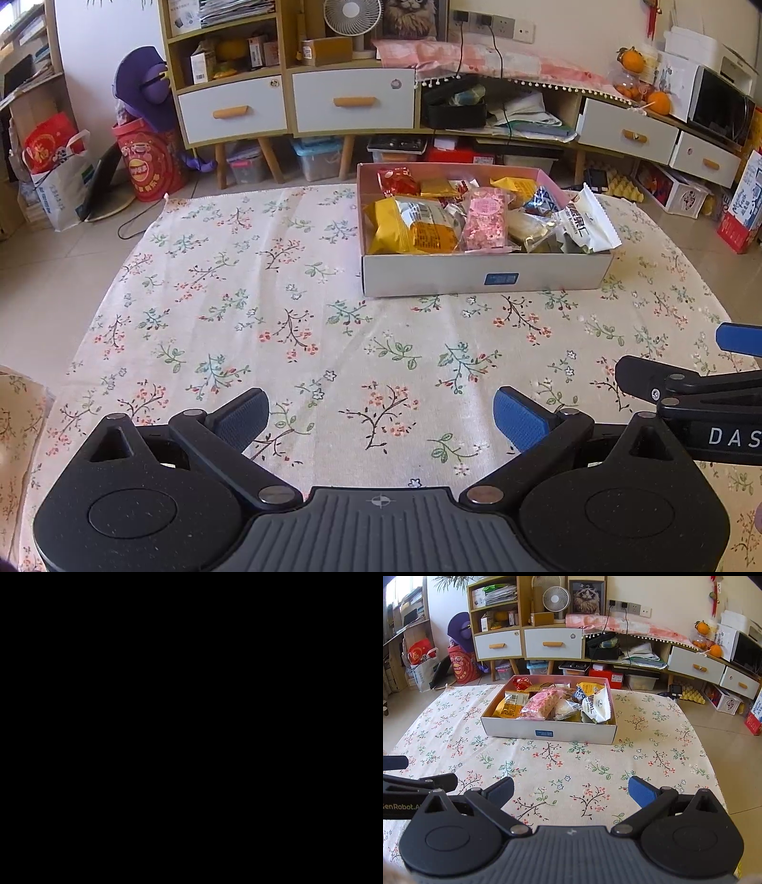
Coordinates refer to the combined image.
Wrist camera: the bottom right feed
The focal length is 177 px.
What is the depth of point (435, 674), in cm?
112.8
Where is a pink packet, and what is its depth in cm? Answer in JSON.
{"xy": [541, 704], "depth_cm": 29.9}
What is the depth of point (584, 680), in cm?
44.4
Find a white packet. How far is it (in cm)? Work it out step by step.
Position in the image: (596, 706)
Edge pixels: (581, 708), (609, 703)
Size in the image = √((609 - 581)² + (708 - 703)²) = 28 px
Physical size ≈ 4.9 cm
Depth = focal length · physical size / size in the image = 177 · 4.9 / 28 = 31.0 cm
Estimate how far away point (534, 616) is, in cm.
87.6
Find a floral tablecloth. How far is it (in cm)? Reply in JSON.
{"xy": [655, 746], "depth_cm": 32.1}
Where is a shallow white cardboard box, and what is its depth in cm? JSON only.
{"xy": [549, 731], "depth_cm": 31.2}
